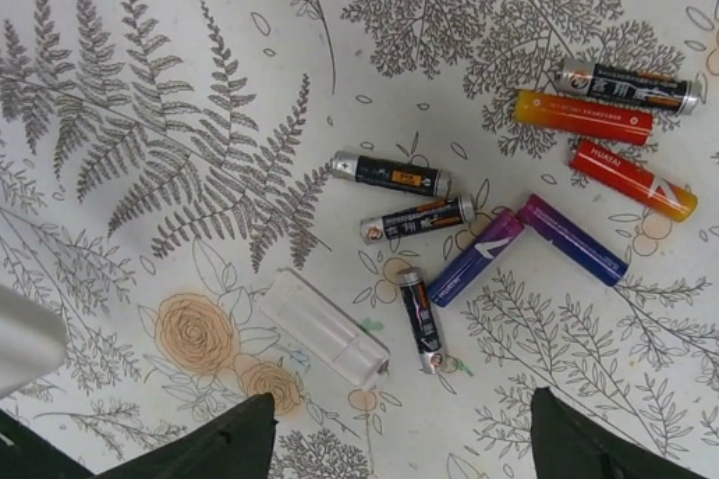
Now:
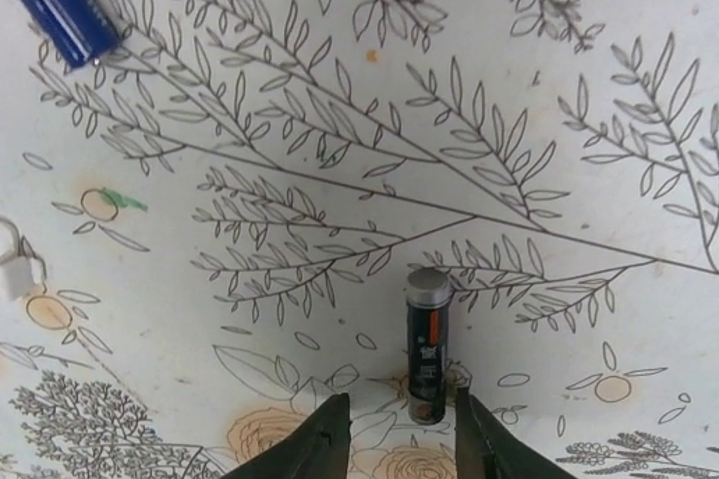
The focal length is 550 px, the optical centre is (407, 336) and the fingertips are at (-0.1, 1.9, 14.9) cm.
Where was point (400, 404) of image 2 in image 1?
out of view
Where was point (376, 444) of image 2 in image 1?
out of view
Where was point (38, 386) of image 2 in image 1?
[310, 434]
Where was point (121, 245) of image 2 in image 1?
[442, 385]
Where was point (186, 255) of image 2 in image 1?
[474, 404]
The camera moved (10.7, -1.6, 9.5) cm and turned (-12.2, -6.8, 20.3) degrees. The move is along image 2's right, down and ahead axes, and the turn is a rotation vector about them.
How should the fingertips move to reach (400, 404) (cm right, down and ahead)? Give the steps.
In image 1: out of view, so can't triangulate
Depth ≈ 15.4 cm
Right of the camera = (x - centre x) × depth / focal length = (400 - 407) × 15.4 / 550 = -0.2 cm
Down from the camera = (y - centre y) × depth / focal length = (404 - 336) × 15.4 / 550 = 1.9 cm
From the fingertips = (right, down, depth) - fingertips = (-0.2, 1.9, 15.4) - (-0.1, 1.9, 14.9) = (-0.1, 0.0, 0.5) cm
Between the fingers? yes
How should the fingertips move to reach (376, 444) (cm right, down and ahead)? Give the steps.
In image 1: out of view, so can't triangulate
Depth ≈ 16.5 cm
Right of the camera = (x - centre x) × depth / focal length = (376 - 407) × 16.5 / 550 = -0.9 cm
Down from the camera = (y - centre y) × depth / focal length = (444 - 336) × 16.5 / 550 = 3.2 cm
From the fingertips = (right, down, depth) - fingertips = (-0.9, 3.2, 16.5) - (-0.1, 1.9, 14.9) = (-0.8, 1.3, 1.6) cm
Between the fingers? no
